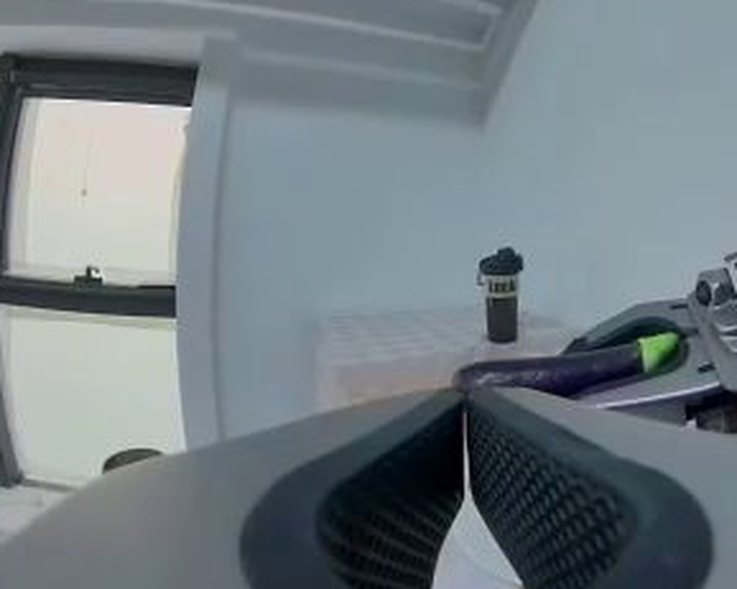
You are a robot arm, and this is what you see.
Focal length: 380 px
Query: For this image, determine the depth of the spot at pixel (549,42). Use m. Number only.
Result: 0.870
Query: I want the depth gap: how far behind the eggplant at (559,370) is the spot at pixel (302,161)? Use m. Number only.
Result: 1.015
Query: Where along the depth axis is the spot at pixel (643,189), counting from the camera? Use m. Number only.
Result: 0.651
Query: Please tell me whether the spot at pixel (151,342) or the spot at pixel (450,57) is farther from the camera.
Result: spot at pixel (151,342)
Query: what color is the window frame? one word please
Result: black
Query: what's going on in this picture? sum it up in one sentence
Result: a gripper's dark textured fingers are in the foreground of a white room, with an eggplant by another gripper on the right, a dark-lidded bottle behind it and a window on the left.
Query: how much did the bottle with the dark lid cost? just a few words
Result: can't tell from the photo
